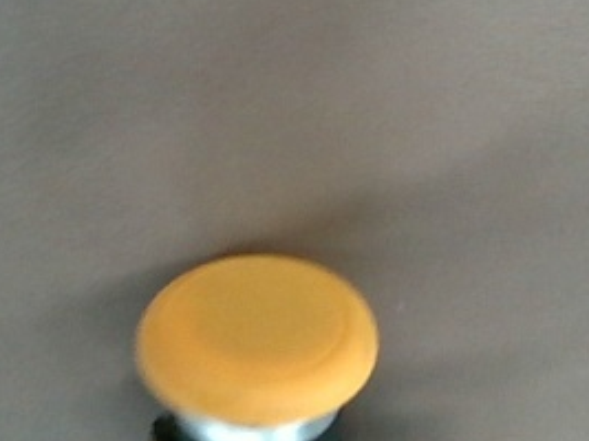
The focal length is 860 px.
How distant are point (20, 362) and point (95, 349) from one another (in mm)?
16

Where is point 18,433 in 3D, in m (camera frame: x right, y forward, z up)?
(-0.057, 0.177, -0.044)

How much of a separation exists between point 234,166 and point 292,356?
1.36 inches

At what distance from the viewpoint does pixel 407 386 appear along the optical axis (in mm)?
172

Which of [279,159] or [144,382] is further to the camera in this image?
[144,382]

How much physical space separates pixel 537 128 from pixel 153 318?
0.071 m

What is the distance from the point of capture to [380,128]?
144 millimetres

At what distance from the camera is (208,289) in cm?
14.5

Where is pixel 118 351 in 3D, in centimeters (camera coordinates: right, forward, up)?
(-3.5, 16.7, -2.6)

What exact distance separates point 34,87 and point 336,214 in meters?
0.056

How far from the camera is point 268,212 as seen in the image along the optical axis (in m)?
0.152

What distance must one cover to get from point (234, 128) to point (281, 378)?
42 mm

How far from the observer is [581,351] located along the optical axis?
0.166 meters

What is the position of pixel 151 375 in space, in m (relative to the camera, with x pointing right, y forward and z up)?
(-0.023, 0.136, -0.025)

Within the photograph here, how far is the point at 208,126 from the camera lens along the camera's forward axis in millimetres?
144

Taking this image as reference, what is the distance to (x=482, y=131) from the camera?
0.144 metres

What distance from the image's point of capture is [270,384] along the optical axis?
5.23 inches

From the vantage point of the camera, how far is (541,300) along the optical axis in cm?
16.1

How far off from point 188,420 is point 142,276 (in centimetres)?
3.2
